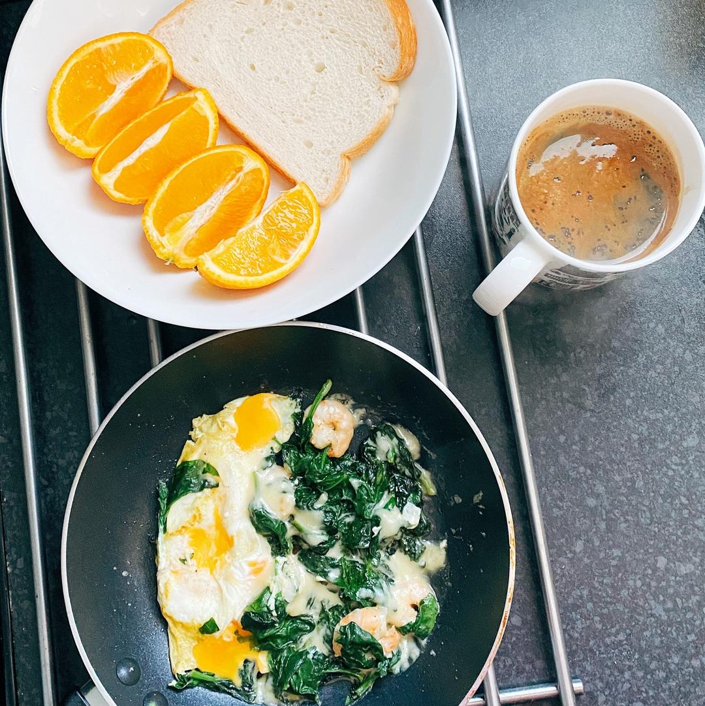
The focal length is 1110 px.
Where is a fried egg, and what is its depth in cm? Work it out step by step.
Position in the image: (220, 537)
Edges: (197, 668), (248, 397)
Apparent size = sqrt((248 - 197)^2 + (668 - 397)^2) = 276 px
Physical size ≈ 14.1 cm
Distance from the camera = focal length * physical size / apparent size = 1110 * 14.1 / 276 = 56.7 cm
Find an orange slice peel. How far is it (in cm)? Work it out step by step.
Position in the image: (106, 89)
Edges: (55, 136), (158, 42)
Apparent size = sqrt((158 - 55)^2 + (136 - 42)^2) = 139 px
Physical size ≈ 6.8 cm
Distance from the camera = focal length * physical size / apparent size = 1110 * 6.8 / 139 = 54.3 cm
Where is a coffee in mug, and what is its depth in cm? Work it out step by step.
Position in the image: (598, 183)
Edges: (524, 142), (672, 224)
Apparent size = sqrt((672 - 524)^2 + (224 - 142)^2) = 169 px
Physical size ≈ 8.4 cm
Distance from the camera = focal length * physical size / apparent size = 1110 * 8.4 / 169 = 55.2 cm
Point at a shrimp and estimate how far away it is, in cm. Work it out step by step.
Position in the image: (371, 627)
Edges: (339, 622), (401, 635)
Apparent size = sqrt((401 - 339)^2 + (635 - 622)^2) = 63 px
Physical size ≈ 3.2 cm
Distance from the camera = focal length * physical size / apparent size = 1110 * 3.2 / 63 = 56.4 cm
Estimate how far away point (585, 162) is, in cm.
55.1
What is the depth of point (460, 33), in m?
0.601
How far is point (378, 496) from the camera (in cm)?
57.7
